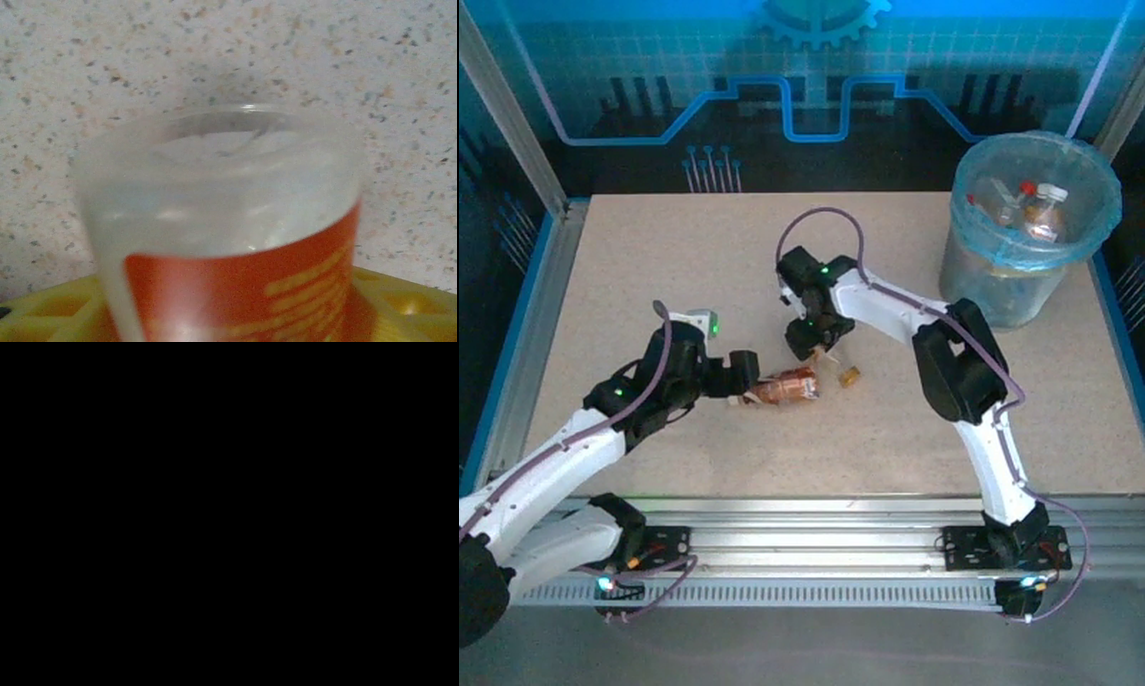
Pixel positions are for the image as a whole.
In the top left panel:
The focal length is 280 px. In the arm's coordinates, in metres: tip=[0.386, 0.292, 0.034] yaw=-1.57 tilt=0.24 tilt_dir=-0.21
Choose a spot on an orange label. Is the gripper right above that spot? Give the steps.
Orange label: at (228, 289)
Spot straight below the gripper: (230, 247)
Error right in the image ≈ -0.003 m
Error up in the image ≈ 0.021 m (as if seen from straight overhead; perspective puts the point's pixel below the landing spot)
Image right, in the arm's axes = (cos(yaw), sin(yaw)) = (cos(-1.57), sin(-1.57)) = (0.001, -1.000)
Image up, in the arm's axes = (-sin(yaw), cos(yaw)) = (1.000, 0.001)
Move = error right × image right + error up × image up = -0.003 × (0.001, -1.000) + 0.021 × (1.000, 0.001) = (0.021, 0.003) m
New position = tip + move = (0.386, 0.292) + (0.021, 0.003) = (0.407, 0.295) m
Length of the move = √(0.021² + 0.003²) = 0.021 m
Lined up (within 0.02 m)? 0.021 ≥ 0.02, so no
